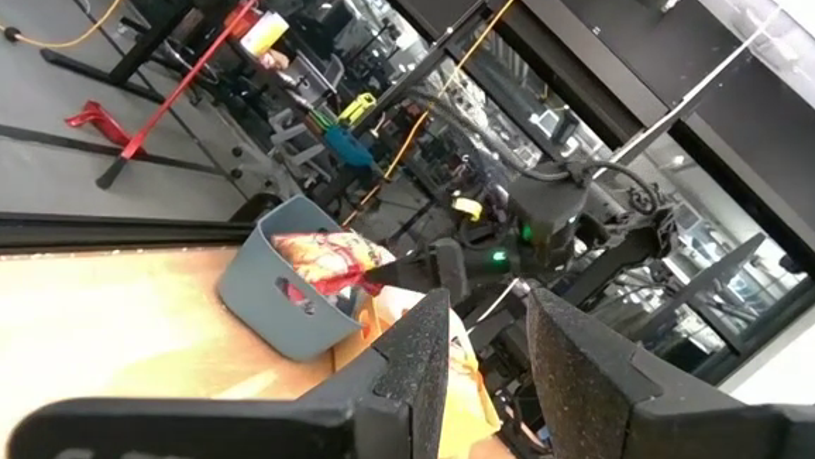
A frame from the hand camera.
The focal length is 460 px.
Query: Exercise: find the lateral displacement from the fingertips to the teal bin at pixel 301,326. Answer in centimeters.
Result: Left 14.9cm
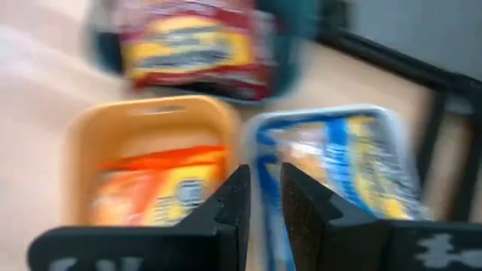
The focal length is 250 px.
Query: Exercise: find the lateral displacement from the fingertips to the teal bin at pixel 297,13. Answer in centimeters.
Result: Right 5.1cm
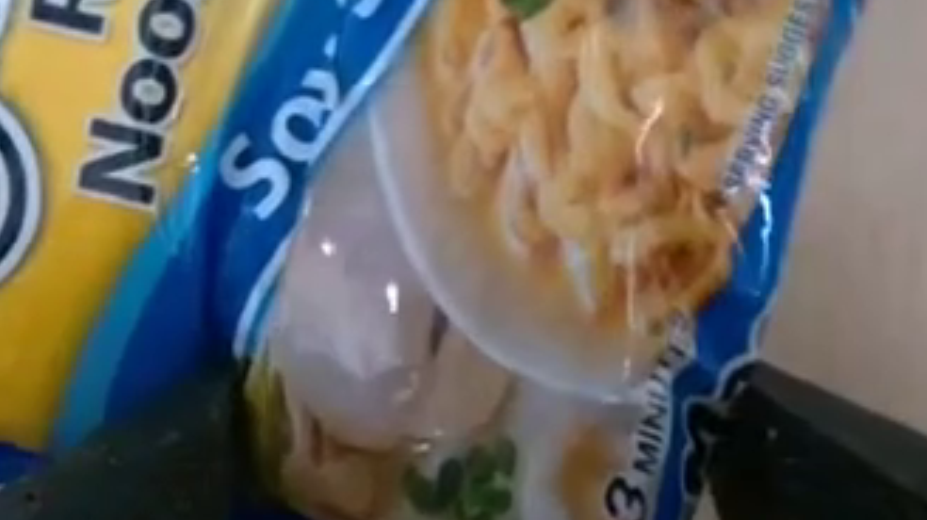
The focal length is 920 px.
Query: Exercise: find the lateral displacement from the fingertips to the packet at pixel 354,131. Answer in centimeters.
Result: Left 1.3cm
